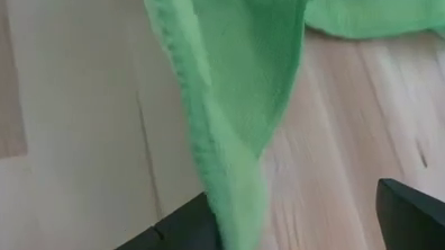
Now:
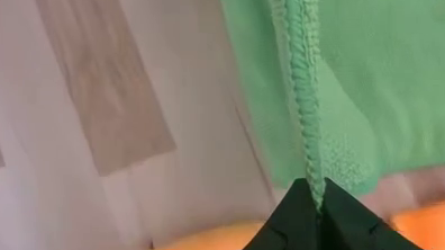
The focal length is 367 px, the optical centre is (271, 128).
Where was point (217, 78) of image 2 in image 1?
[119, 64]
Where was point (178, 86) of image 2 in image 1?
[54, 64]
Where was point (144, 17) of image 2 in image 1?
out of view
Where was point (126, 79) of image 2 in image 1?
out of view
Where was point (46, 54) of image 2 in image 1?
out of view
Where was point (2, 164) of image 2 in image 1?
out of view
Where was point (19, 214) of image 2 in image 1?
out of view
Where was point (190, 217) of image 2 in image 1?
out of view
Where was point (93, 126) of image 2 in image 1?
out of view
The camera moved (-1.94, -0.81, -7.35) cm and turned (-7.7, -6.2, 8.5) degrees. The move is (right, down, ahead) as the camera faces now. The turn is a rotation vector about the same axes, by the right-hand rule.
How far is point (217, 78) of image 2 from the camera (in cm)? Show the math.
In image 1: (119, 64)
Lens distortion: small
With the camera's turn undone = (119, 64) rotated by (7.7, 6.2, -8.5) degrees = (149, 36)
Parallax in x = 149 - 217 = -68 px
Pixels from centre = 149 - 271 = -122 px
Depth = (focal length · move right - pixels from centre · move ahead) / parallax = (367 · (-1.94) - (-122) · (-7.35)) / (-68) = (-711.98 - 896.7) / (-68) = -1608.68 / (-68) = 23.7 cm
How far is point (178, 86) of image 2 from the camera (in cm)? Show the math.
In image 1: (54, 64)
Lens distortion: small
With the camera's turn undone = (54, 64) rotated by (7.7, 6.2, -8.5) degrees = (89, 46)
Parallax in x = 89 - 178 = -89 px
Pixels from centre = 89 - 271 = -182 px
Depth = (focal length · move right - pixels from centre · move ahead) / parallax = (367 · (-1.94) - (-182) · (-7.35)) / (-89) = (-711.98 - 1337.7) / (-89) = -2049.68 / (-89) = 23.0 cm
